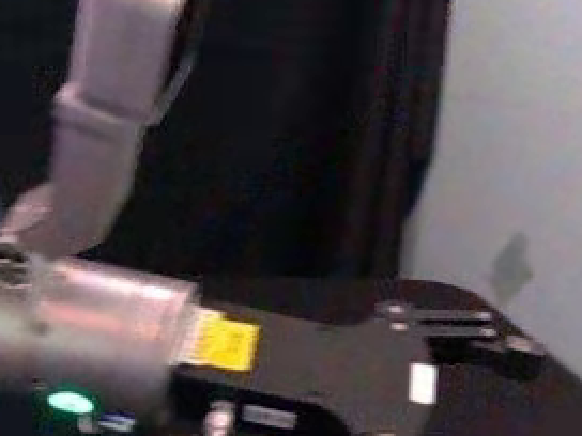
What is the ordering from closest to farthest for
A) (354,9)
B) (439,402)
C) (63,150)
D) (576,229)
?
1. (63,150)
2. (439,402)
3. (576,229)
4. (354,9)

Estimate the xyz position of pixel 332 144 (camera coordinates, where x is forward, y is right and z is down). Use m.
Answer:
(0.971, 0.049, -0.082)

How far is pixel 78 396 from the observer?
0.31 metres

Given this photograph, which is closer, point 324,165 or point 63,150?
point 63,150

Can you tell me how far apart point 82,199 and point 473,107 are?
640 millimetres

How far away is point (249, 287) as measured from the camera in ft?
2.61

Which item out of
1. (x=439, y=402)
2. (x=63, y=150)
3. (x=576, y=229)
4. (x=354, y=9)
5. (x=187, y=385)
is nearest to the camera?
(x=63, y=150)

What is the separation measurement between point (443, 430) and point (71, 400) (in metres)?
0.31

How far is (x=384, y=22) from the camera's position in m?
0.91

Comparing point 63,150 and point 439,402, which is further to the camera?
point 439,402

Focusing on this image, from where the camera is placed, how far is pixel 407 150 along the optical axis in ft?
3.08

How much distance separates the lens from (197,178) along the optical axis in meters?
0.94

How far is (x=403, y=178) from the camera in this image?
951 mm

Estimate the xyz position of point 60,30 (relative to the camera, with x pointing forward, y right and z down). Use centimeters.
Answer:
(87.4, -21.9, -17.9)

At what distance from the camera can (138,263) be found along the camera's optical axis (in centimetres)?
95.5

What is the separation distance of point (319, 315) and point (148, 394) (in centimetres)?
44.1

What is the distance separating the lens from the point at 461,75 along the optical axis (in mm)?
883

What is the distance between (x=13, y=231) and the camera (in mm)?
294

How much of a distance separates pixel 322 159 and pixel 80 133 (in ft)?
2.38

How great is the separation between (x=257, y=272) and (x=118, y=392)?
687mm

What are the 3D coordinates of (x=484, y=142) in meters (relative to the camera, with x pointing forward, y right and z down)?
(0.833, 0.193, -0.076)

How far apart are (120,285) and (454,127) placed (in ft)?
2.08
